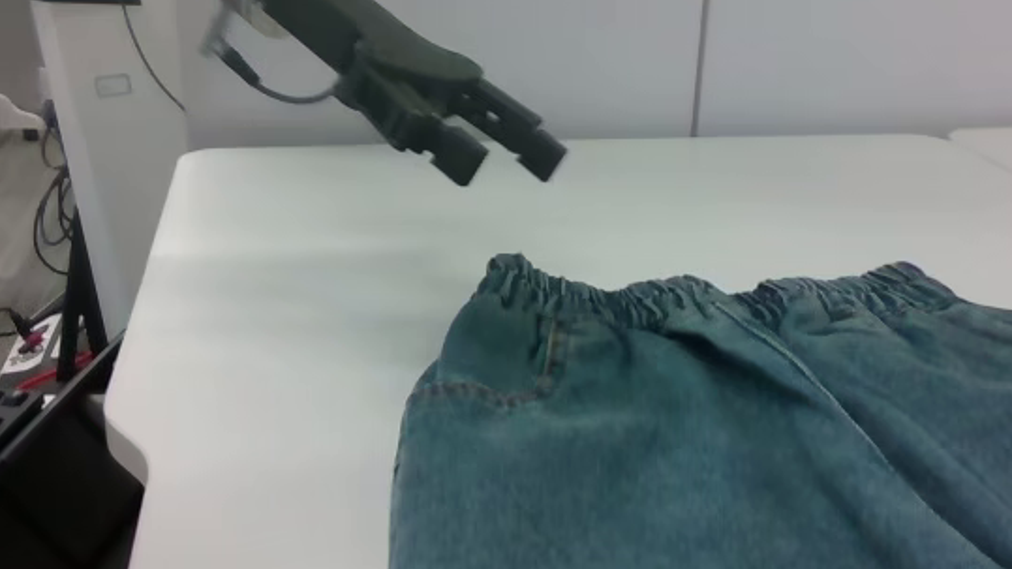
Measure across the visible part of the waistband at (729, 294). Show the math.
Physical span ≈ 23.2 cm
Endpoints: (477, 290), (958, 299)
Apparent span = √((958 − 477)² + (299 − 290)²) = 481 px
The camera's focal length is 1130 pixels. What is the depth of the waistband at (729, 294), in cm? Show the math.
Distance from the camera = focal length × physical span / apparent span = 1130 × 23.2 / 481 = 54.5 cm
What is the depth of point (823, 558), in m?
0.39
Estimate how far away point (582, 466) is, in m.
0.43
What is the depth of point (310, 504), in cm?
42.2
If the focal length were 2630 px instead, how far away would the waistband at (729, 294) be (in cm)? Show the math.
Distance from the camera = focal length × physical span / apparent span = 2630 × 23.2 / 481 = 126.9 cm
